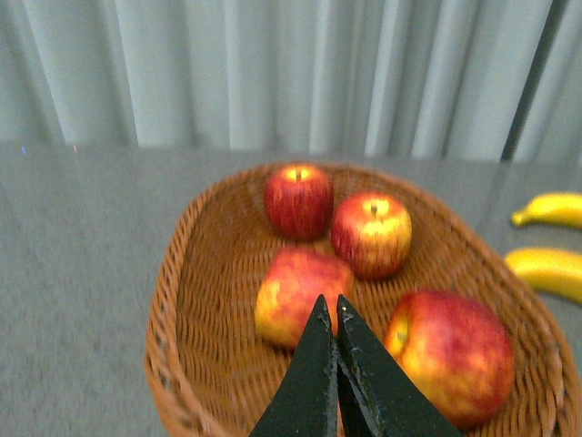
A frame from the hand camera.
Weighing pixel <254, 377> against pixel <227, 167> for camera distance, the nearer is pixel <254, 377>.
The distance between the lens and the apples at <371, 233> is 29 cm.
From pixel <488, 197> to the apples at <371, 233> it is 31 cm.
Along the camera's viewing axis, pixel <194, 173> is 56 cm out.
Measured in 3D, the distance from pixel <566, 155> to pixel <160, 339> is 76 cm.
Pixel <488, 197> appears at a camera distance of 51 cm.
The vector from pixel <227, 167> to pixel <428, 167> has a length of 34 cm.
